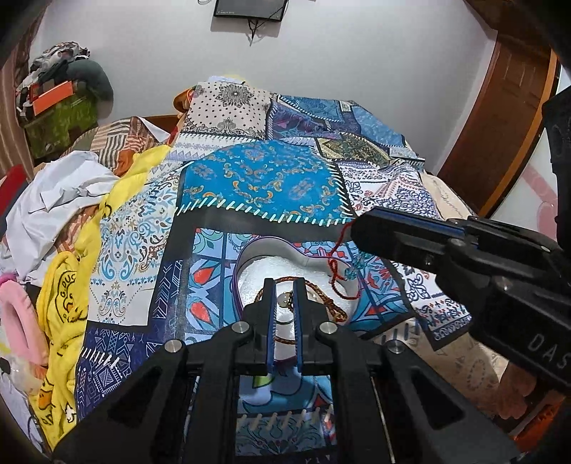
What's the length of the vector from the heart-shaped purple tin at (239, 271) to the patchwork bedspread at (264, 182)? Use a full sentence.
The heart-shaped purple tin at (239, 271) and the patchwork bedspread at (264, 182) sit about 15.5 centimetres from each other.

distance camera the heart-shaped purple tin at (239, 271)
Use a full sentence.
The heart-shaped purple tin at (239, 271) lies at roughly 16.7 centimetres from the camera.

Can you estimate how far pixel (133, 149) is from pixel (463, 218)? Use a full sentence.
A straight line from pixel (463, 218) to pixel (133, 149) would be 104.6 centimetres long.

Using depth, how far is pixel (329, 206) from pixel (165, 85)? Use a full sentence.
The distance from pixel (329, 206) to pixel (165, 85) is 145.7 centimetres.

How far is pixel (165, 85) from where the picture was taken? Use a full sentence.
The estimated depth of pixel (165, 85) from the camera is 103.9 centimetres.

